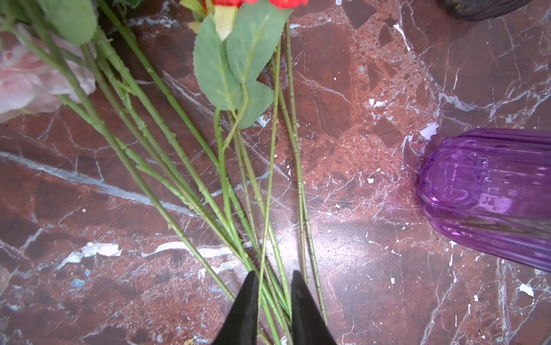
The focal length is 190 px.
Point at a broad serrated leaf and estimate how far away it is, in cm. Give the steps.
Location: (221, 86)
Edge pixels: (195, 74), (227, 60)
Span in the image = √((227 - 195)² + (74 - 60)²) = 35 px
Real span ≈ 2.3 cm
Distance from the camera = focal length · real span / span in the image = 190 · 2.3 / 35 = 12.5 cm
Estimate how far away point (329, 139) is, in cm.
18.9
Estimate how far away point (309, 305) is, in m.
0.070
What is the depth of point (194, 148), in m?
0.174
